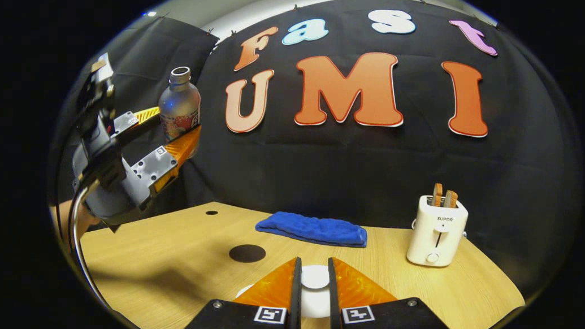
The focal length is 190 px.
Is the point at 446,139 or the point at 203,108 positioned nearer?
the point at 446,139

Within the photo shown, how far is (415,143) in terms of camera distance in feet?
1.502

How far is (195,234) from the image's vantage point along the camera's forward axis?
1.650 ft

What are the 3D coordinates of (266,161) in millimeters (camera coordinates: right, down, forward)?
(-110, -16, 760)

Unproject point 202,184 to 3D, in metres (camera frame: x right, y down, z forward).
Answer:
(-0.570, 0.129, 1.027)

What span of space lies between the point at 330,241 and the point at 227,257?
293 millimetres

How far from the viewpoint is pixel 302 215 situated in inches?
27.45

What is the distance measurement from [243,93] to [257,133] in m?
0.266

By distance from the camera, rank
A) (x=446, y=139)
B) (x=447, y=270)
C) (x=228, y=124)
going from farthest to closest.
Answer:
(x=228, y=124), (x=446, y=139), (x=447, y=270)

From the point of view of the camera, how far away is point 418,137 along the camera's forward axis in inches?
17.66

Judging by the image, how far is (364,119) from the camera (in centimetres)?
53.5

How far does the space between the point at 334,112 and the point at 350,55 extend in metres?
0.274

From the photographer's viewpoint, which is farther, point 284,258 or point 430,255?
point 284,258

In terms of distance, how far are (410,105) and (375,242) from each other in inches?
19.50

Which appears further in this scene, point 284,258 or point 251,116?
point 251,116

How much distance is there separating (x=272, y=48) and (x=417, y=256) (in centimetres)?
106.8

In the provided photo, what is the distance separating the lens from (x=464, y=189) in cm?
37.2

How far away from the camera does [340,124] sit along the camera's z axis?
23.10 inches

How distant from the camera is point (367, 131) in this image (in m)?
0.539

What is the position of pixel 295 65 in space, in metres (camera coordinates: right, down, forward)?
(0.001, -0.474, 0.660)

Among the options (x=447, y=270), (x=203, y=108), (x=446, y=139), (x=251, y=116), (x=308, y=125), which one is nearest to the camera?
(x=447, y=270)

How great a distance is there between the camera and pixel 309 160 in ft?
2.170

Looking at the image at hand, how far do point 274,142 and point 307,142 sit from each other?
0.150 meters
